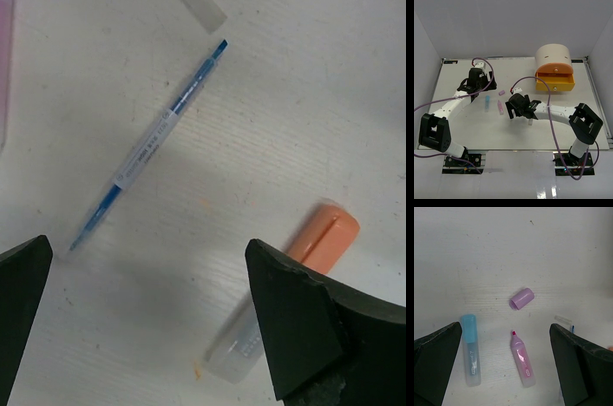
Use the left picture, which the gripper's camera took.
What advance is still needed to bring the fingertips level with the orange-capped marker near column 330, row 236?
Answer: 2.1 centimeters in the pointing direction.
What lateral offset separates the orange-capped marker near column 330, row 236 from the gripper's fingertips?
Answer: 9.6 centimeters right.
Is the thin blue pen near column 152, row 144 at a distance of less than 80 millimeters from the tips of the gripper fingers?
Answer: yep
